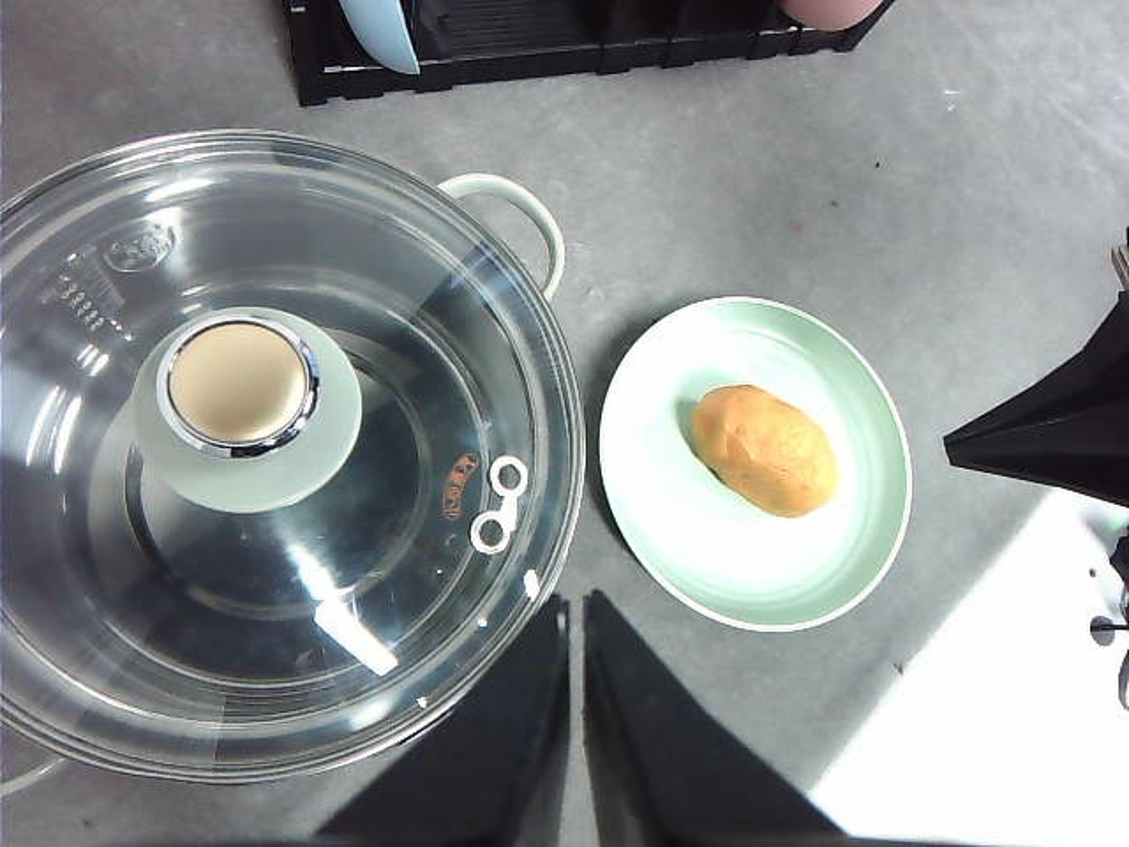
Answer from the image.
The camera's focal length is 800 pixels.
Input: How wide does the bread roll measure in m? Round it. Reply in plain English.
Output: Width-wise, the bread roll comes in at 0.06 m.
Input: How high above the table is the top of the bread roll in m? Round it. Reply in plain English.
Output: The top of the bread roll is 0.06 m above the table.
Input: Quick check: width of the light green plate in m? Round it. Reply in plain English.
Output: The breadth of the light green plate is about 0.20 m.
